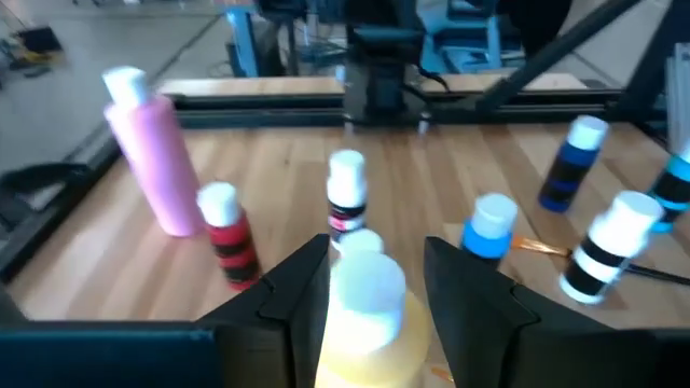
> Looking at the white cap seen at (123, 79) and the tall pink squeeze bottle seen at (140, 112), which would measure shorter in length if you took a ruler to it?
the white cap
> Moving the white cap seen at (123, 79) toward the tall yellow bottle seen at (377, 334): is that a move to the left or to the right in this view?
right
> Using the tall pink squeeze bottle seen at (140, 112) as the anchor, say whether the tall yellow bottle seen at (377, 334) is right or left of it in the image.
right
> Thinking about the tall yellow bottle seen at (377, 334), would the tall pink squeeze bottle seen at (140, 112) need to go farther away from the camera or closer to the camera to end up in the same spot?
closer
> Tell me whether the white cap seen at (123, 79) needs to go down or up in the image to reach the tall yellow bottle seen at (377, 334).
down
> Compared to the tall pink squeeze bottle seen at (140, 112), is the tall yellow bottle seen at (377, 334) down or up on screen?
down
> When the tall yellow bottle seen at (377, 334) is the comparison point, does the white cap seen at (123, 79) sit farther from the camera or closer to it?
farther
